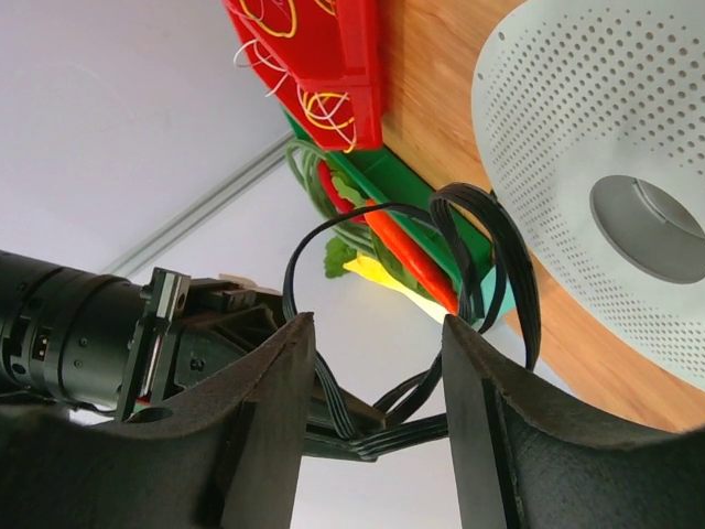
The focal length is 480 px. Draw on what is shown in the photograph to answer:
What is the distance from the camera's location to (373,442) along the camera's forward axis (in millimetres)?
169

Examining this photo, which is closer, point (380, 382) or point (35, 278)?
point (35, 278)

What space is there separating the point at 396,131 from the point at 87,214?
0.527 m

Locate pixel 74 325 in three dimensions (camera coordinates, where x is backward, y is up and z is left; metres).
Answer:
(-0.204, -0.025, 0.115)

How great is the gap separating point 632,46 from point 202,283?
0.189m

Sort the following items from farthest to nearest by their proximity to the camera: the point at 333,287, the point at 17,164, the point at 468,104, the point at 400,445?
the point at 333,287, the point at 17,164, the point at 468,104, the point at 400,445

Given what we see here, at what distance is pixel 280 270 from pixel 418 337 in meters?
0.270

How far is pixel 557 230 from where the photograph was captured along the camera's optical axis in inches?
9.41

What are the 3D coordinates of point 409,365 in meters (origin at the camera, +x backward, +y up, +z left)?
(-0.729, -0.155, -0.088)

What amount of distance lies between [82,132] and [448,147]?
0.522m

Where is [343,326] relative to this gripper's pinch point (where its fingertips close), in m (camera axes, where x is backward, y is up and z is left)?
(-0.630, -0.083, 0.022)

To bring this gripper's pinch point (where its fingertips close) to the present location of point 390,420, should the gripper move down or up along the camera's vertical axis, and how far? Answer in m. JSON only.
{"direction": "down", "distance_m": 0.040}

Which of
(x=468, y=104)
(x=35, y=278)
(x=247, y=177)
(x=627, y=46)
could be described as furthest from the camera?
(x=247, y=177)

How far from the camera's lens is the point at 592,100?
6.27 inches

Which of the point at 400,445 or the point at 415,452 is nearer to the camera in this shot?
the point at 400,445

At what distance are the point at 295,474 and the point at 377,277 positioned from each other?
2.004ft

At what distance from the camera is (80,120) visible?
66.8cm

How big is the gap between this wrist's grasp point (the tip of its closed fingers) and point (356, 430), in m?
0.048

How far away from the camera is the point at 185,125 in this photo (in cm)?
76.7

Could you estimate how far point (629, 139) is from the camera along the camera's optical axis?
0.156 metres

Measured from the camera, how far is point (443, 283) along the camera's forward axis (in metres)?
0.537

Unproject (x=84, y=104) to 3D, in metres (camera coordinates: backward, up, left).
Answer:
(-0.655, 0.213, 0.355)

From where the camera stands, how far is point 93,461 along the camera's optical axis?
42 millimetres

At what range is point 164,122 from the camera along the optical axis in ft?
2.438

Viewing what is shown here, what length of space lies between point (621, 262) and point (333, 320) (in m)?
0.605

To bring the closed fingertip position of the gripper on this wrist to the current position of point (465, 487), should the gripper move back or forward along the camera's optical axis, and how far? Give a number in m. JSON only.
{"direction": "back", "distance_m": 0.042}
